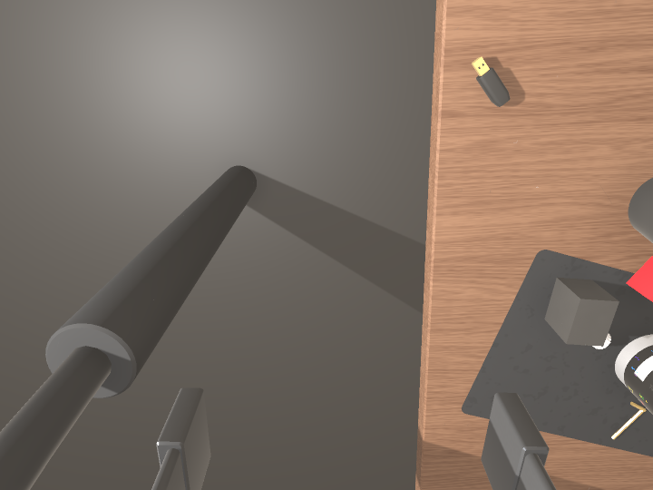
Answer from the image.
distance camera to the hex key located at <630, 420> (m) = 0.478
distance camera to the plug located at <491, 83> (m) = 0.344
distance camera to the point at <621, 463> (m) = 0.505
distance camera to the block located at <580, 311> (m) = 0.383
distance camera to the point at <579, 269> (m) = 0.416
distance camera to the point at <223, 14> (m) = 1.014
